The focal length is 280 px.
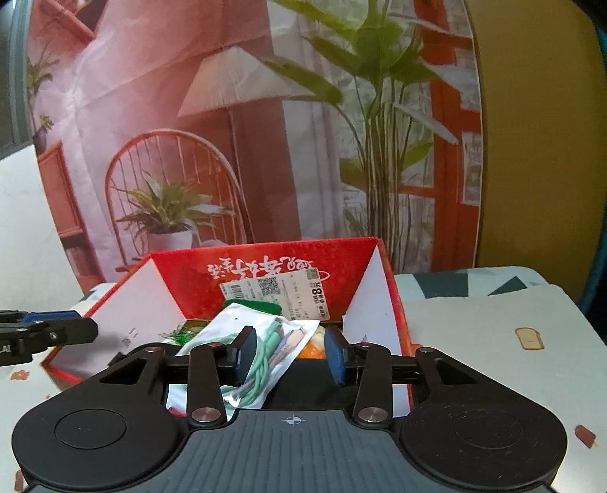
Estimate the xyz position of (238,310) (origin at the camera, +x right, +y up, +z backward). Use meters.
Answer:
(-0.058, -0.048, -0.305)

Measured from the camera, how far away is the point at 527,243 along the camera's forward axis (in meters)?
0.44

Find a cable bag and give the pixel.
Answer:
(262, 353)

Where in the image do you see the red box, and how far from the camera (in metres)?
(266, 266), 0.338 metres

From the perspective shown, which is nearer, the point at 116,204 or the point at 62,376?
the point at 62,376

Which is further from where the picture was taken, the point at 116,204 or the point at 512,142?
the point at 116,204

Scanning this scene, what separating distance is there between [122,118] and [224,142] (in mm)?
285

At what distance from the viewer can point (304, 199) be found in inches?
22.33

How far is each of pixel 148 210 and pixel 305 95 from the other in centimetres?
45.5

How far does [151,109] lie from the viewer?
50.5 centimetres

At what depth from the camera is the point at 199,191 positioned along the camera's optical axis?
1.929 feet

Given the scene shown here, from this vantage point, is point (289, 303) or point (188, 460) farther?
point (289, 303)

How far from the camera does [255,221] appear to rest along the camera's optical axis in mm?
608

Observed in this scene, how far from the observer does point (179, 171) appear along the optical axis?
1.870 feet

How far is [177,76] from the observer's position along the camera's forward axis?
1.517 feet

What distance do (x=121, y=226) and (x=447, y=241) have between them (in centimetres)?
80.7

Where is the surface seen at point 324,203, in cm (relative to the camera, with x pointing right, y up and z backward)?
(6.6, 12.6, -56.4)

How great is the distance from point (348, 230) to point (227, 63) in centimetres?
42.4

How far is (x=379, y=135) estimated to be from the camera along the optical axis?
46.8 cm
